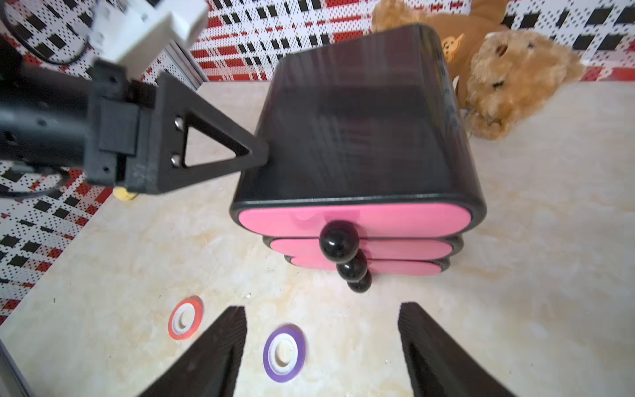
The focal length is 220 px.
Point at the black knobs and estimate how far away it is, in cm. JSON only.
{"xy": [339, 241], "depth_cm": 15.8}
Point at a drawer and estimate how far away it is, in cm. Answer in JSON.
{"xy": [412, 219], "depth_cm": 15.4}
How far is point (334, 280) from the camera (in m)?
0.309
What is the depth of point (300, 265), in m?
0.306
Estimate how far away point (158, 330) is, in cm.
34.2
